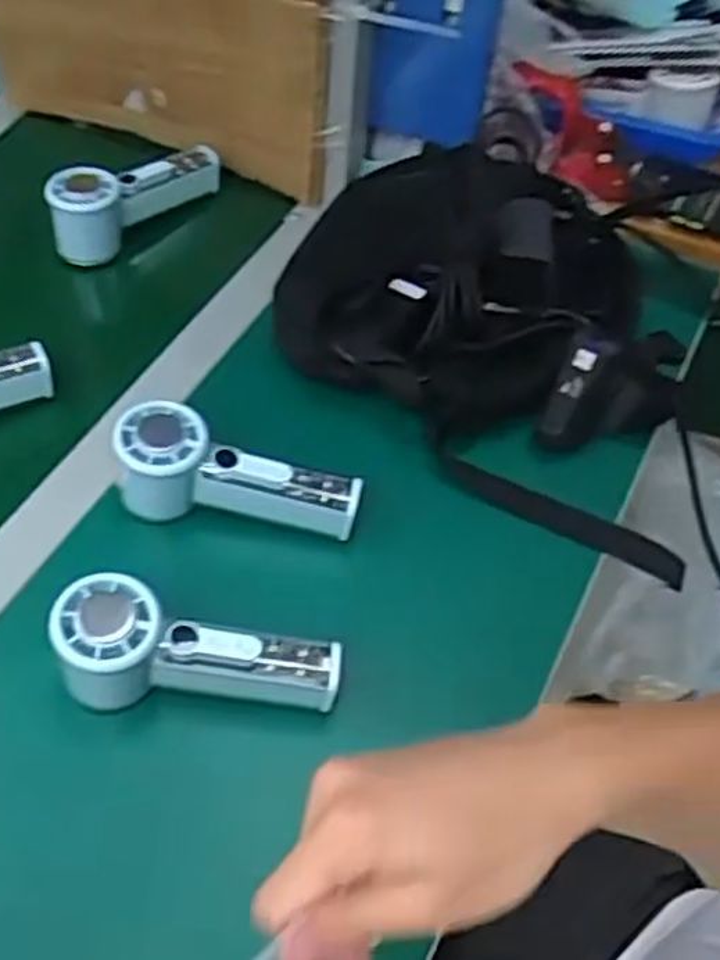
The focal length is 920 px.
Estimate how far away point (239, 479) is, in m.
0.55
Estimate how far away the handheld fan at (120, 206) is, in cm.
76.7
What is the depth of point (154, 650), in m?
0.48
